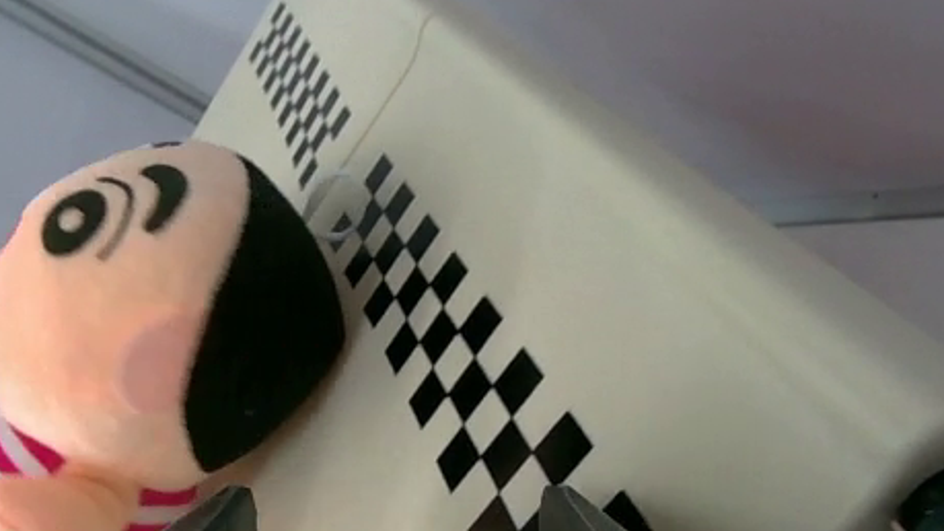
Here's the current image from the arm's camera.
(1) After a horizontal flip of the picture, would the checkered strip at 309,108 sit further to the right or left than the doll at 163,317?
Solution: left
(2) To find the doll at 163,317 in the image after spotting the checkered strip at 309,108, should I look right or left?
Solution: left
(3) With a dark bar growing down from the image's top, would the doll at 163,317 stay uncovered longer than the checkered strip at 309,108?
Solution: yes
